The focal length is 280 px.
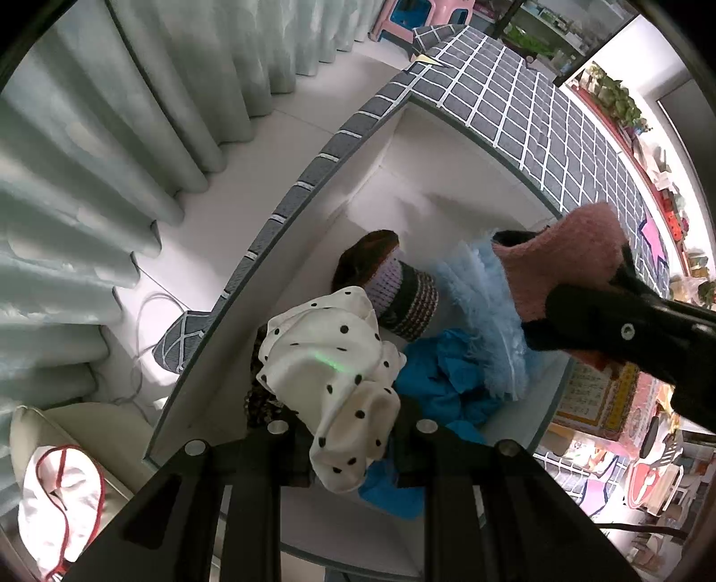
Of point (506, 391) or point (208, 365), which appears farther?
point (506, 391)

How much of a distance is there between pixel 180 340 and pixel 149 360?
64.5cm

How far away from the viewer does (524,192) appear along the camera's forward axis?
0.517 ft

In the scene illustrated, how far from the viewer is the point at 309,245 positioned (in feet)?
0.63

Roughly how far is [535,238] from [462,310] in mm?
126

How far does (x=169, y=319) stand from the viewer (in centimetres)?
69.0

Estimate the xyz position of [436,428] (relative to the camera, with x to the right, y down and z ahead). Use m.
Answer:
(0.026, 0.038, 0.076)

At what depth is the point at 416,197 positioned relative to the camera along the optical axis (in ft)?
0.76

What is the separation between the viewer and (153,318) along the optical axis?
68.3cm

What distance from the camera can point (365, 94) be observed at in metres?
0.83

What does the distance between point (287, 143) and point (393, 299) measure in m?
0.84

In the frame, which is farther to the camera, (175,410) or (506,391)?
(506,391)

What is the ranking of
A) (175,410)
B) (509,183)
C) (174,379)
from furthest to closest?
1. (174,379)
2. (509,183)
3. (175,410)

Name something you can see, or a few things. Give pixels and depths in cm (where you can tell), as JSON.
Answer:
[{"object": "blue cloth", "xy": [439, 385], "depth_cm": 17.8}, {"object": "white storage box", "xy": [385, 148]}, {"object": "white black-dotted scrunchie", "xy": [331, 372], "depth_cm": 8.3}, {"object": "brown striped sock", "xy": [398, 291], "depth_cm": 17.4}]

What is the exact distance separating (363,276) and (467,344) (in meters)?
0.10

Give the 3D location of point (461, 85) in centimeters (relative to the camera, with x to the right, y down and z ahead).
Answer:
(14.9, -29.9, 26.2)

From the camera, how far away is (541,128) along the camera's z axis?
0.28 m

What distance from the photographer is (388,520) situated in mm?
189
